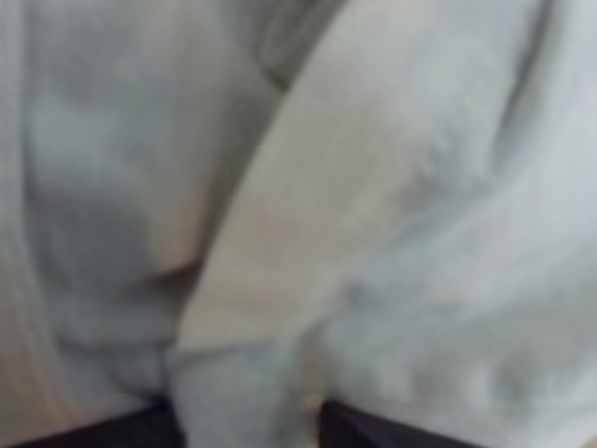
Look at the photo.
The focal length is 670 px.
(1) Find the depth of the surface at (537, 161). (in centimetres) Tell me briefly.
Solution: About 9.9 cm from the camera.
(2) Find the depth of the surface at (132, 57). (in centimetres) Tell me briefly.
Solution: About 8.1 cm from the camera.
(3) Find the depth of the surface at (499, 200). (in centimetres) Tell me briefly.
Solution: About 10.0 cm from the camera.
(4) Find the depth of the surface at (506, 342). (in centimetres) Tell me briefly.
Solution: About 11.0 cm from the camera.
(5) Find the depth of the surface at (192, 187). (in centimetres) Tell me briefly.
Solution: About 8.8 cm from the camera.
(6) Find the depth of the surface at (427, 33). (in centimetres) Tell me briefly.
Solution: About 7.2 cm from the camera.
